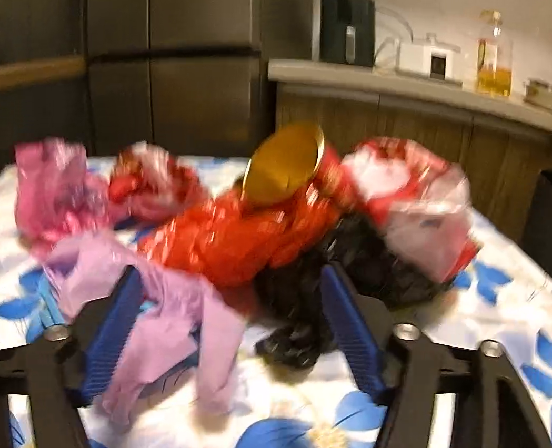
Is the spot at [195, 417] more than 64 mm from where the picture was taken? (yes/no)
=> Yes.
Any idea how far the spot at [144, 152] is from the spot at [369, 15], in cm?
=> roughly 116 cm
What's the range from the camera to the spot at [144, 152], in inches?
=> The depth is 11 in.
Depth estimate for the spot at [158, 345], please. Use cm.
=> The spot at [158, 345] sits about 14 cm away.
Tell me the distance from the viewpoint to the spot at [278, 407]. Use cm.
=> It's about 15 cm away.
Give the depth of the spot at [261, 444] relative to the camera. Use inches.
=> Close to 5 in.
